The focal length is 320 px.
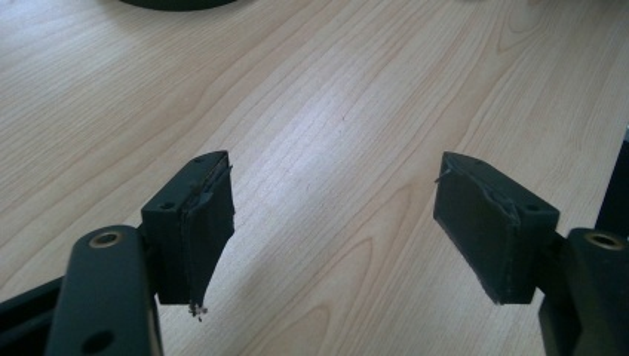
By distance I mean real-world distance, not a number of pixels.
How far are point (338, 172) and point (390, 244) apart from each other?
0.047 metres

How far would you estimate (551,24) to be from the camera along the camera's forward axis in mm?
257

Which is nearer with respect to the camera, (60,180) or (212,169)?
(212,169)

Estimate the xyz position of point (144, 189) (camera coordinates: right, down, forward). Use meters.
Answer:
(-0.085, 0.005, 0.160)

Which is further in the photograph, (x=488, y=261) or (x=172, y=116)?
(x=172, y=116)

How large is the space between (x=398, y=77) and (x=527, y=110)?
9.0 centimetres

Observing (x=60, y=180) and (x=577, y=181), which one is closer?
(x=60, y=180)

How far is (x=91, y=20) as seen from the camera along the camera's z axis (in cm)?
20.0

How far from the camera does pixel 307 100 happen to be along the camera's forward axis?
19.6cm

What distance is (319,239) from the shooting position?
161 millimetres

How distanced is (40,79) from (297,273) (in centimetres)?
17.8

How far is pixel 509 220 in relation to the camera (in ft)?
0.247

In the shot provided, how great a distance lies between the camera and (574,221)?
0.184 meters

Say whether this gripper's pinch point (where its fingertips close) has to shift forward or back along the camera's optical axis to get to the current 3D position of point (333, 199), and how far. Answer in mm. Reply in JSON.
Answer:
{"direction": "forward", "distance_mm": 63}

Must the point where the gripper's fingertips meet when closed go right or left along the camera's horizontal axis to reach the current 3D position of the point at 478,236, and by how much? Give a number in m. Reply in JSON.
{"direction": "right", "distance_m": 0.040}

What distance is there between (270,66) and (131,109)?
0.278 ft

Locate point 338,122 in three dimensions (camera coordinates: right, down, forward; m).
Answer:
(0.014, -0.033, 0.192)

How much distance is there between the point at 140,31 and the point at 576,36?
324 mm

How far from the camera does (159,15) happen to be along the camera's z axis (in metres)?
0.209

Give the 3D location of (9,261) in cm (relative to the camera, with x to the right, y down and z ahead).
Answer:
(-13.3, 3.6, 14.0)

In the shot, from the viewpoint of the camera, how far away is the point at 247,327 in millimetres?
141

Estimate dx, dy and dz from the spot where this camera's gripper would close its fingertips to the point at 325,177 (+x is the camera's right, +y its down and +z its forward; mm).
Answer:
(1, 4, 68)

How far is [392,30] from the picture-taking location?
0.231 meters

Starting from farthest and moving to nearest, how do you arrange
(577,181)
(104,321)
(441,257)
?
(577,181), (441,257), (104,321)

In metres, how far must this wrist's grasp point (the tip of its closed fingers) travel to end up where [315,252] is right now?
0.065

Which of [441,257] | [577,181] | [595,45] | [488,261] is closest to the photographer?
[488,261]
